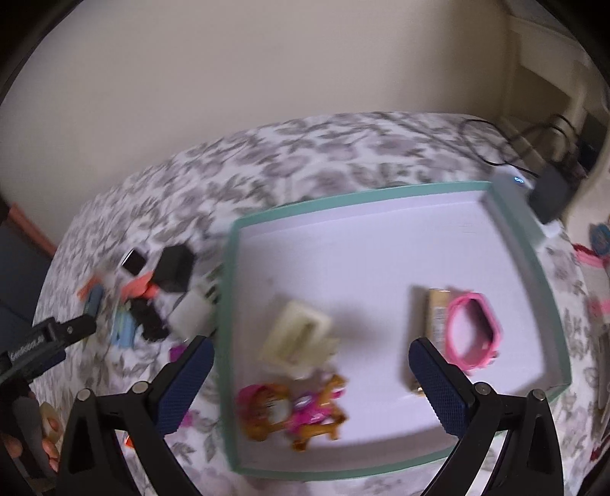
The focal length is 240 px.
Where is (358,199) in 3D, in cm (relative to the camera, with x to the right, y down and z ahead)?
(4.9, -6.8, 22.0)

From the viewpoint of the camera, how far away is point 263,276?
0.22m

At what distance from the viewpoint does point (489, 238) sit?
0.632 feet

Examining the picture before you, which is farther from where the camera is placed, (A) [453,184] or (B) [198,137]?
(B) [198,137]

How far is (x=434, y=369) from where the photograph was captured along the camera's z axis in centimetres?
7.7

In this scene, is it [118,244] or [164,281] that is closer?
[164,281]

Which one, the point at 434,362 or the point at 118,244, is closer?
the point at 434,362

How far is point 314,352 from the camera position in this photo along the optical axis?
156 millimetres

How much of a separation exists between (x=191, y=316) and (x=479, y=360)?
0.810 feet

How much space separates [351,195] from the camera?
0.22 m

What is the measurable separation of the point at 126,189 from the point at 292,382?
60.2 centimetres

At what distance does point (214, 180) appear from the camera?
1.077ft

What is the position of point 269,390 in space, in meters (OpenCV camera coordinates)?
(-0.028, 0.085, 0.147)

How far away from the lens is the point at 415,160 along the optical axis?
0.27 metres

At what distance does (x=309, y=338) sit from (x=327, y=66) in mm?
434

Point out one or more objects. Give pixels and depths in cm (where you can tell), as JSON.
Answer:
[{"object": "teal-rimmed white tray", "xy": [229, 290], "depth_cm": 19.9}, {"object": "pink bracelet", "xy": [473, 332]}, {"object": "cream box", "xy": [296, 334], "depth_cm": 16.5}, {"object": "gold bar", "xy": [437, 317], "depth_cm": 15.1}]

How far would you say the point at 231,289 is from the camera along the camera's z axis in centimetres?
20.1

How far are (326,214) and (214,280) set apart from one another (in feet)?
0.45
